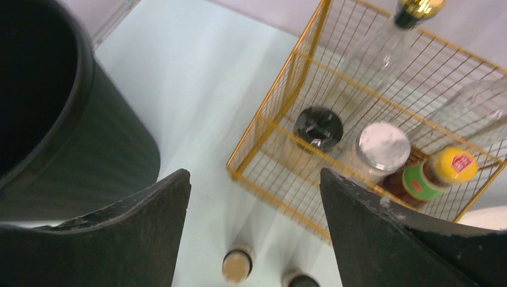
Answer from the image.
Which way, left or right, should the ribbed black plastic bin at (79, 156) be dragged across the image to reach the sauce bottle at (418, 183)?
right
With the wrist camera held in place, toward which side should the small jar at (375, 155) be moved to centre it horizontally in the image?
left
